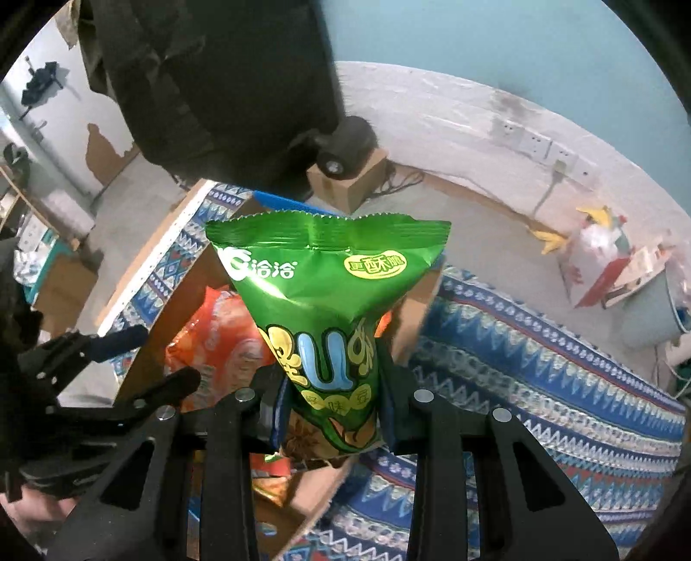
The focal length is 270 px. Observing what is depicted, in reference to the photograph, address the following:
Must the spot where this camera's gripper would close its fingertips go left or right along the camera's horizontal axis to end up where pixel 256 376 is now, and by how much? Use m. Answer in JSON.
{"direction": "left", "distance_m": 0.031}

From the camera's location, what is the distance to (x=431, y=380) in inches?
9.77

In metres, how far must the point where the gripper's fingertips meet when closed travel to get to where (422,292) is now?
0.17

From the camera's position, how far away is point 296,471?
0.603 ft

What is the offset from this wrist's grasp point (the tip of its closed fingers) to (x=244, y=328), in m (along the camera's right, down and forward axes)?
(-0.072, 0.002, 0.071)

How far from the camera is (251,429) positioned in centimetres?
6.7

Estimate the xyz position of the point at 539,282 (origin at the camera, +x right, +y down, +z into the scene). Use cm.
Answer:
(62.2, 1.1, 63.3)

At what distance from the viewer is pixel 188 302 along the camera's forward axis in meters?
0.26

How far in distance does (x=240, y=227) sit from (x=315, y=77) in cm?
79.7

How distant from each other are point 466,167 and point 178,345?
0.87 m

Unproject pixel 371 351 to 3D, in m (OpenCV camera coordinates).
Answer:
(0.012, 0.024, 0.086)

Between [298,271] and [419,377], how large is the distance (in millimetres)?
232

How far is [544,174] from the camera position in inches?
21.32

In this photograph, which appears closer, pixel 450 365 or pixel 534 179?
pixel 450 365

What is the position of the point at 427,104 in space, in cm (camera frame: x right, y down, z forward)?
(26.9, -50.7, 61.7)

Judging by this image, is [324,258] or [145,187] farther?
[145,187]

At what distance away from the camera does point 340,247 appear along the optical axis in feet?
0.26

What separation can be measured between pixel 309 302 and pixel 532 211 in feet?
2.99

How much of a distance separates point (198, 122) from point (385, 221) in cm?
58.9

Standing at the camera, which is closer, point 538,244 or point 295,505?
point 295,505

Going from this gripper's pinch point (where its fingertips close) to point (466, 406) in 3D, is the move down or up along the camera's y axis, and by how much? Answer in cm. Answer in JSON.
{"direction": "down", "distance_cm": 9.6}

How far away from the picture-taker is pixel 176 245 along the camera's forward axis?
43.4 centimetres

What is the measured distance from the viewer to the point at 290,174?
0.79 meters

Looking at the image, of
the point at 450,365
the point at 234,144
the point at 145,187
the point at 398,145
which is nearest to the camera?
the point at 450,365

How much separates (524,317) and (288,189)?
760 millimetres

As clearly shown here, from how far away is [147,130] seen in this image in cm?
50.5

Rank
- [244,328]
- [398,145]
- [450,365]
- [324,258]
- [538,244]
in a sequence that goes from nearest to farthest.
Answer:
[324,258]
[244,328]
[450,365]
[538,244]
[398,145]
